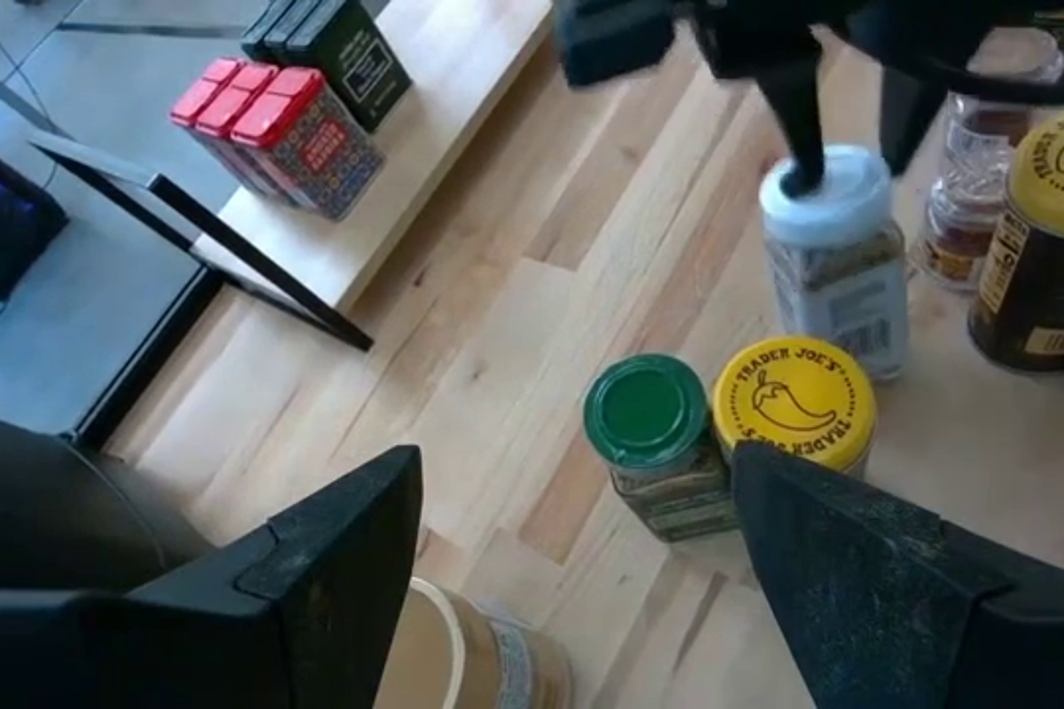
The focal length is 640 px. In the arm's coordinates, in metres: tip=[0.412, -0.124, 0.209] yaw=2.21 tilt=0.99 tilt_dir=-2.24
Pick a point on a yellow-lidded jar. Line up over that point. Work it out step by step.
Yellow-lidded jar: pixel (793, 394)
Where the gripper would land: (721, 658)
Gap right in the image ≈ 0.047 m
Gap up in the image ≈ 0.060 m
Image right, in the arm's axes = (cos(yaw), sin(yaw)) = (cos(2.21), sin(2.21)) = (-0.597, 0.803)
Image up, in the arm's axes = (-sin(yaw), cos(yaw)) = (-0.803, -0.597)
Move = gap right * image right + gap up * image up = 0.047 * (-0.597, 0.803) + 0.060 * (-0.803, -0.597) = (-0.076, 0.002) m
New position = tip + move = (0.412, -0.124) + (-0.076, 0.002) = (0.336, -0.122) m
Length of the move = sqrt((-0.076)^2 + 0.002^2) = 0.076 m
Lined up before the move (within 0.02 m)? 0.076 >= 0.02, so no
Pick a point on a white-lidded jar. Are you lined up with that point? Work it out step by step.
White-lidded jar: pixel (832, 233)
Where the gripper would land: (721, 658)
Gap right in the image ≈ 0.075 m
Gap up in the image ≈ 0.121 m
Image right, in the arm's axes = (cos(yaw), sin(yaw)) = (cos(2.21), sin(2.21)) = (-0.597, 0.803)
Image up, in the arm's axes = (-sin(yaw), cos(yaw)) = (-0.803, -0.597)
Move = gap right * image right + gap up * image up = 0.075 * (-0.597, 0.803) + 0.121 * (-0.803, -0.597) = (-0.142, -0.012) m
New position = tip + move = (0.412, -0.124) + (-0.142, -0.012) = (0.270, -0.136) m
Length of the move = sqrt((-0.142)^2 + (-0.012)^2) = 0.143 m
Lined up (within 0.02 m)? 0.143 >= 0.02, so no
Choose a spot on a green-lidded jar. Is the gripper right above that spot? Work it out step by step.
Green-lidded jar: pixel (649, 414)
Where the gripper would land: (721, 658)
Gap right in the image ≈ 0.000 m
Gap up in the image ≈ 0.064 m
Image right, in the arm's axes = (cos(yaw), sin(yaw)) = (cos(2.21), sin(2.21)) = (-0.597, 0.803)
Image up, in the arm's axes = (-sin(yaw), cos(yaw)) = (-0.803, -0.597)
Move = gap right * image right + gap up * image up = 0.000 * (-0.597, 0.803) + 0.064 * (-0.803, -0.597) = (-0.051, -0.038) m
New position = tip + move = (0.412, -0.124) + (-0.051, -0.038) = (0.361, -0.162) m
Length of the move = sqrt((-0.051)^2 + (-0.038)^2) = 0.064 m
Lined up (within 0.02 m)? 0.064 >= 0.02, so no
